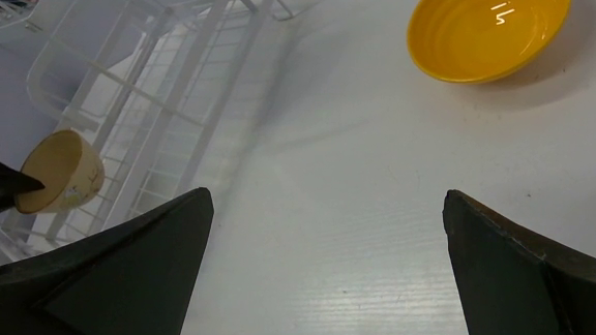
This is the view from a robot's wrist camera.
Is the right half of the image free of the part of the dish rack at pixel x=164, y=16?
Yes

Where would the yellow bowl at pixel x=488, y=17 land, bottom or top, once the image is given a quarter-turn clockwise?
Bottom

